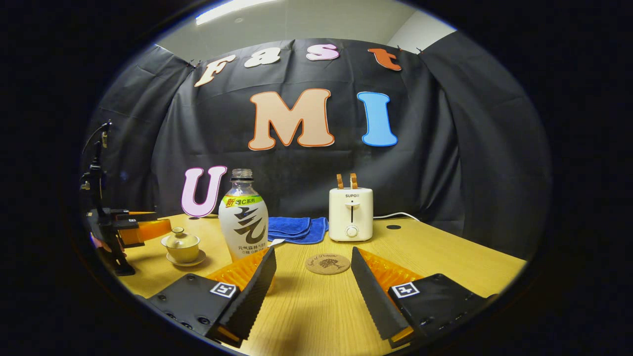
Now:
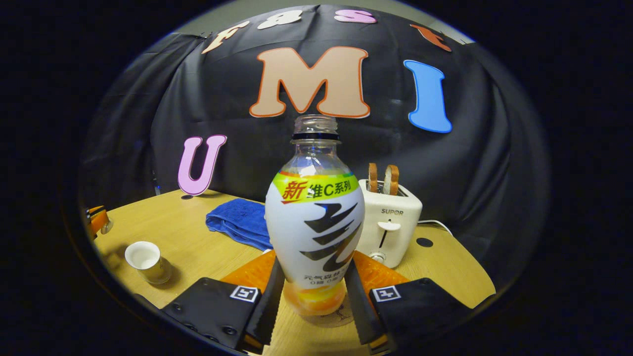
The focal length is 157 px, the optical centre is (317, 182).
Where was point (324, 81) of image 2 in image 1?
[301, 120]
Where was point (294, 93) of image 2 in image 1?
[280, 131]
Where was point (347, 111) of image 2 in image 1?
[318, 142]
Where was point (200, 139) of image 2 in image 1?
[201, 170]
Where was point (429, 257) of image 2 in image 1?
[398, 234]
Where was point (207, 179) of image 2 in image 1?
[212, 203]
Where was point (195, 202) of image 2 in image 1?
[201, 222]
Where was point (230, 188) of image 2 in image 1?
hidden
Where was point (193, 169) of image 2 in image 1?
[197, 195]
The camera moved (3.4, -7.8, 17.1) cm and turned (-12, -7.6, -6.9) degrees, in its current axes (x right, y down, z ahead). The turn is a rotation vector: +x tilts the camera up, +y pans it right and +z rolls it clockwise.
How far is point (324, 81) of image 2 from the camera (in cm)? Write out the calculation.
In image 1: (301, 120)
Lens distortion: too large to triangulate
Depth by eye ≈ 45.4 cm
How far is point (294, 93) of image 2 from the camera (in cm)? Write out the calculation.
In image 1: (280, 131)
Lens distortion: too large to triangulate
Depth by eye ≈ 47.4 cm
